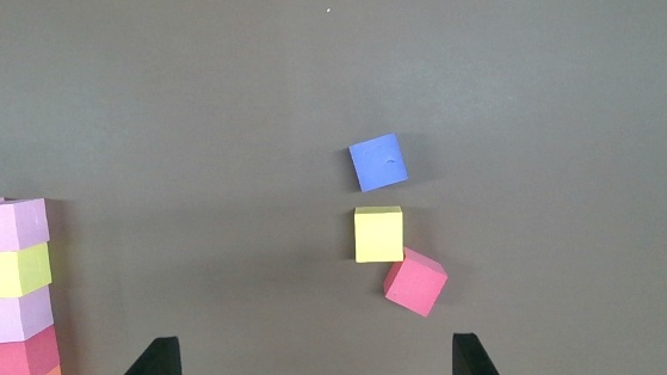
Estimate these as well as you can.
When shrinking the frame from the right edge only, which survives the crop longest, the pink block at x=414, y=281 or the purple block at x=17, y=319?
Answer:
The purple block
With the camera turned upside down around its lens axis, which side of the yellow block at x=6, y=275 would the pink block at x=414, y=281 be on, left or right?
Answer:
Left
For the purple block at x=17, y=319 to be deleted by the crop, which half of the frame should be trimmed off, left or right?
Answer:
Left
